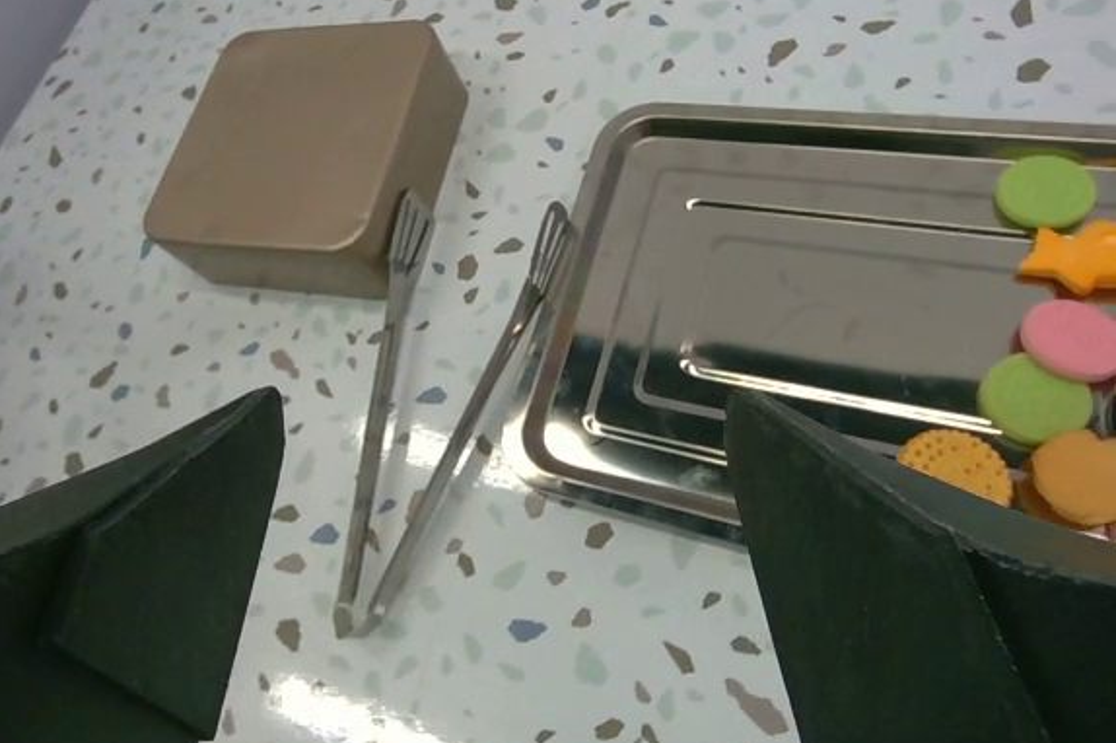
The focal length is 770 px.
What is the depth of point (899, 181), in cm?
42.9
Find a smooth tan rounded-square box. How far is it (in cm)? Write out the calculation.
Location: (310, 131)
Edge pixels: (252, 287), (376, 23)
Apparent size = sqrt((376 - 252)^2 + (287 - 23)^2) = 292 px
True size: about 20.3 cm
Distance = focal length * true size / apparent size = 770 * 20.3 / 292 = 53.5 cm
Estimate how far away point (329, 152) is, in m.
0.489
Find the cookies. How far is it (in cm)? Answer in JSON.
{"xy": [1058, 364], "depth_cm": 35.1}
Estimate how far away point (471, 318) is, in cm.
48.2
